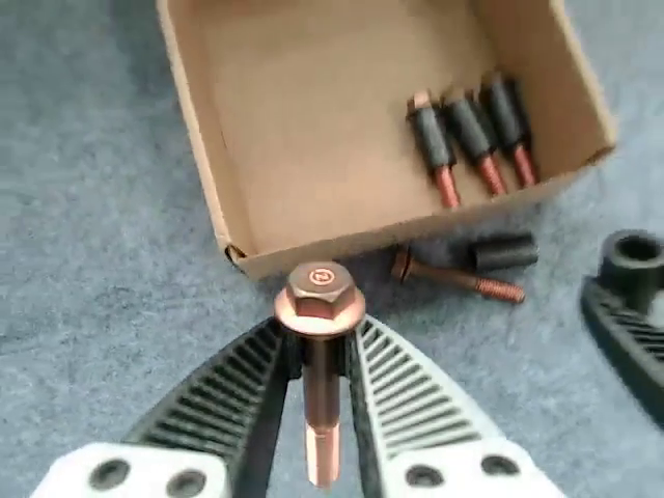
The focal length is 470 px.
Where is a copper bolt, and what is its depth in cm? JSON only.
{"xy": [320, 390], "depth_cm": 12.3}
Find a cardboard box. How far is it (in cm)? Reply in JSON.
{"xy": [311, 126], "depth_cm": 27.6}
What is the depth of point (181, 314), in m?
0.256
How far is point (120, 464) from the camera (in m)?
0.074
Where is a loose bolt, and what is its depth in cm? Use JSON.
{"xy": [455, 278], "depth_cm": 24.6}
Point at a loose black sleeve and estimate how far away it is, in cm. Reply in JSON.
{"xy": [500, 252], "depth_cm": 24.3}
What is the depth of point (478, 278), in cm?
24.7
